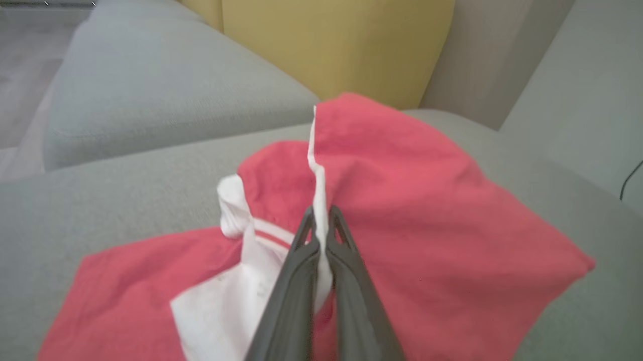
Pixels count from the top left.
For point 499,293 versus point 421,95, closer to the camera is point 499,293.
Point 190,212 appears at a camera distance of 22 centimeters.
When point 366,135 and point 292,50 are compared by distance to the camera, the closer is point 366,135.
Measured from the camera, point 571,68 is 65 centimeters away.
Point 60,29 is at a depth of 212 centimeters.
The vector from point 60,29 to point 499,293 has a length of 360 centimeters.
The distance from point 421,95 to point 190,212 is 75 centimeters.
